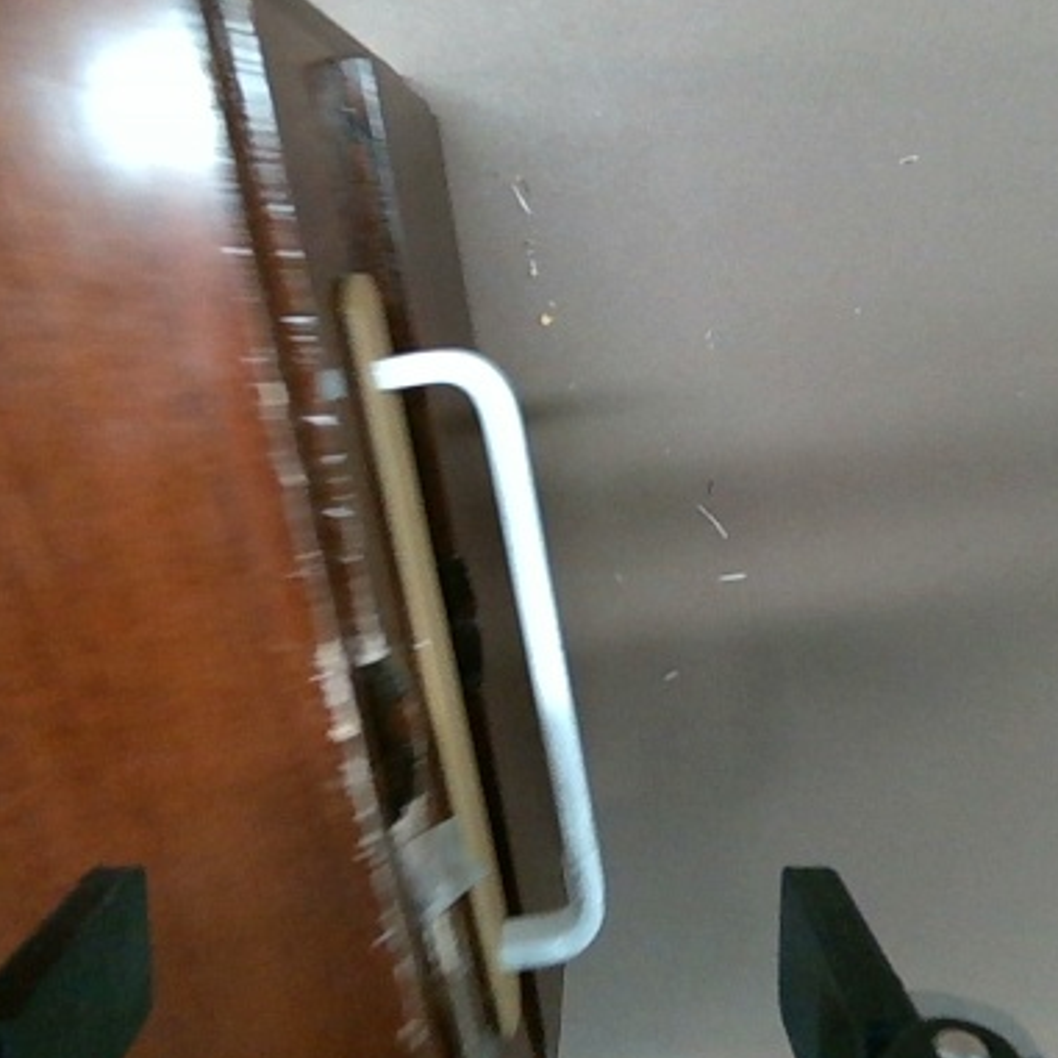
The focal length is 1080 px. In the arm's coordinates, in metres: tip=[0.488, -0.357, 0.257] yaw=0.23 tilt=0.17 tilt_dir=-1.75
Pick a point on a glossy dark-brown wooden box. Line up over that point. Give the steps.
Glossy dark-brown wooden box: at (15, 592)
Going straight down, the gripper lands at: (521, 631)
Offset right in the image ≈ -0.099 m
Offset up in the image ≈ 0.029 m
Image right, in the arm's axes = (cos(yaw), sin(yaw)) = (cos(0.23), sin(0.23)) = (0.974, 0.228)
Image up, in the arm's axes = (-sin(yaw), cos(yaw)) = (-0.228, 0.974)
Move = offset right × image right + offset up × image up = -0.099 × (0.974, 0.228) + 0.029 × (-0.228, 0.974) = (-0.103, 0.006) m
New position = tip + move = (0.488, -0.357) + (-0.103, 0.006) = (0.385, -0.351) m
Distance to move = √((-0.103)² + 0.006²) = 0.103 m
Lined up already (within 0.02 m)? 0.103 ≥ 0.02, so no
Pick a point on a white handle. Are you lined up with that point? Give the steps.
White handle: at (534, 939)
Going straight down, the gripper lands at: (521, 631)
Offset right in the image ≈ 0.001 m
Offset up in the image ≈ -0.087 m
Image right, in the arm's axes = (cos(yaw), sin(yaw)) = (cos(0.23), sin(0.23)) = (0.974, 0.228)
Image up, in the arm's axes = (-sin(yaw), cos(yaw)) = (-0.228, 0.974)
Move = offset right × image right + offset up × image up = 0.001 × (0.974, 0.228) + (-0.087) × (-0.228, 0.974) = (0.021, -0.085) m
New position = tip + move = (0.488, -0.357) + (0.021, -0.085) = (0.509, -0.442) m
Distance to move = √(0.021² + (-0.085)²) = 0.088 m
Lined up (within 0.02 m)? 0.088 ≥ 0.02, so no
